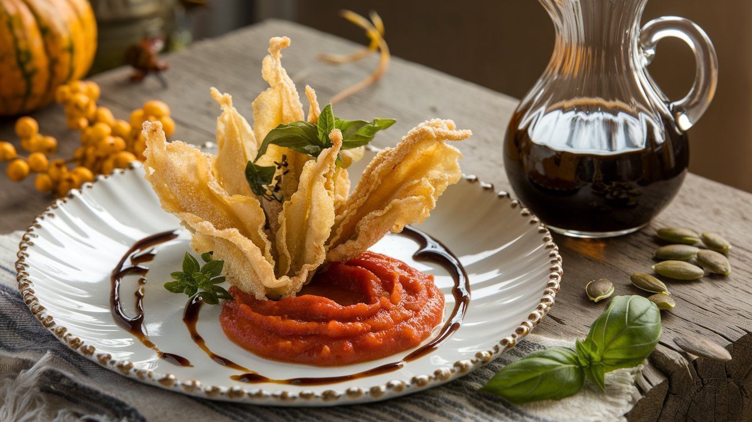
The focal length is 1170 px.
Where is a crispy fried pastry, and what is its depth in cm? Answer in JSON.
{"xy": [301, 188], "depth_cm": 55.1}
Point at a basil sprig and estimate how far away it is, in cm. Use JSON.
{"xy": [588, 357], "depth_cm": 52.0}
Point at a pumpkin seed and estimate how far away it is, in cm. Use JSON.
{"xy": [678, 270], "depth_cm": 60.7}
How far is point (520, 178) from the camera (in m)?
0.640
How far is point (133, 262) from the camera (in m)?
0.598
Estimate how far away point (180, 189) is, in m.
0.545
